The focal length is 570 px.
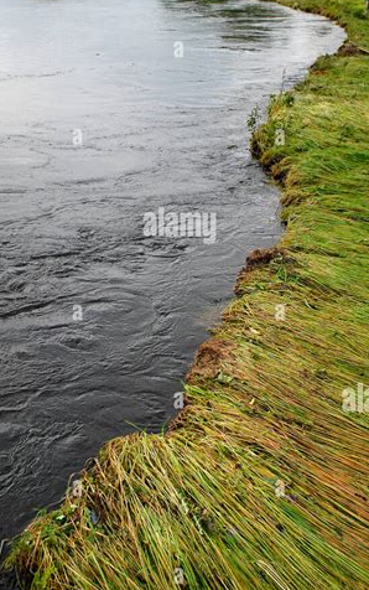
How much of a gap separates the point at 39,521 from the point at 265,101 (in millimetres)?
14041

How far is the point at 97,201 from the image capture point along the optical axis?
9.43 m

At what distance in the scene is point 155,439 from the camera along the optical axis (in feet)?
14.5

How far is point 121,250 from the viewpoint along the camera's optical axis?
8.02 metres

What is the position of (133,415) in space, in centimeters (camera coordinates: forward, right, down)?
(528, -47, 109)

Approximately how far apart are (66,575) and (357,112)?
11.6 metres

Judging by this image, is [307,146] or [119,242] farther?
[307,146]

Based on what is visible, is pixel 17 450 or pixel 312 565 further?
pixel 17 450

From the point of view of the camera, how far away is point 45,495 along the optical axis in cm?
449

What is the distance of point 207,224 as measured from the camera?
8.90 meters

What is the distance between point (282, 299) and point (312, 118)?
730cm

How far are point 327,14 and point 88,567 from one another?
35692 millimetres

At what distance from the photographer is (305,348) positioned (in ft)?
17.5

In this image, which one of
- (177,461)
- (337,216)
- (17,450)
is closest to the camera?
(177,461)

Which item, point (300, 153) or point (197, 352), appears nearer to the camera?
point (197, 352)

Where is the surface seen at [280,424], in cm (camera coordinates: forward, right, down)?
(447, 73, 98)

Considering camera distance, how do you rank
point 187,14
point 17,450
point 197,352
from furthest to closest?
point 187,14 > point 197,352 > point 17,450

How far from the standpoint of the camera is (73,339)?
6.21 m

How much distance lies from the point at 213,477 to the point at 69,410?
1.84 m

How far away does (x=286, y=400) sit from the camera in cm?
469

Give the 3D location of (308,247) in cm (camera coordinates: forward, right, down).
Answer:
(720, 156, -60)

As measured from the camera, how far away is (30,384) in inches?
219

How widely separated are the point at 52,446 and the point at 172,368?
4.81 ft
